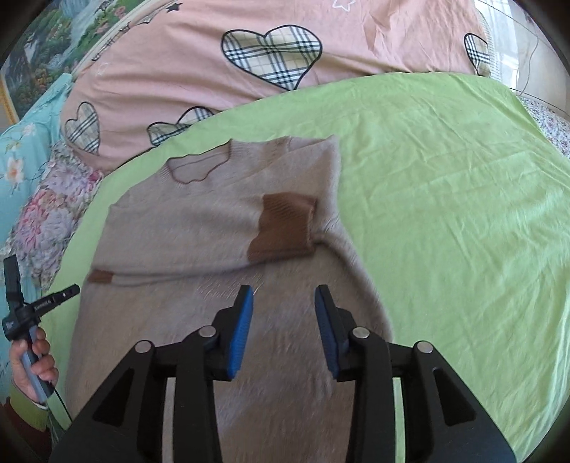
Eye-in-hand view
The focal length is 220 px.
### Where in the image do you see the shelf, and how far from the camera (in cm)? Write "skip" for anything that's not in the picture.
skip

### Can the camera see the green sheet right now?
yes

